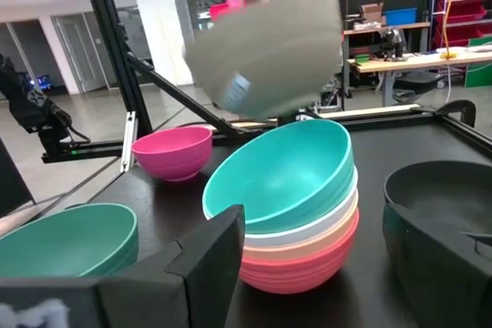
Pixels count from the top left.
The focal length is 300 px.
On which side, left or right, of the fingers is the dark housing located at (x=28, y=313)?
left
